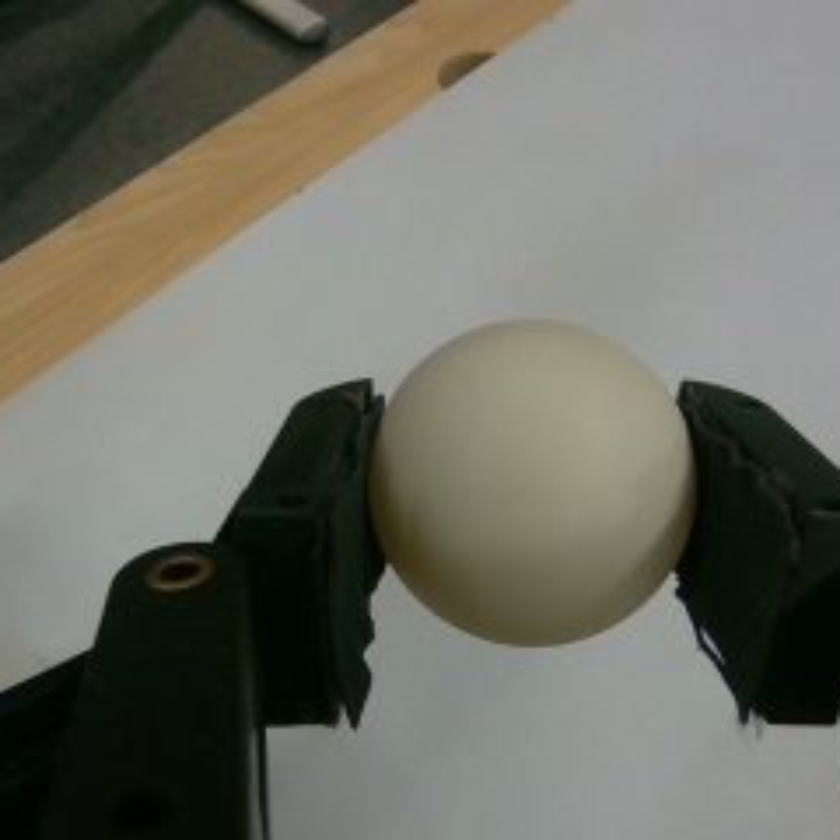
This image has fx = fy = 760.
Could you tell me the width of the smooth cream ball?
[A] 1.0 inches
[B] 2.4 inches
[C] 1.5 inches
C
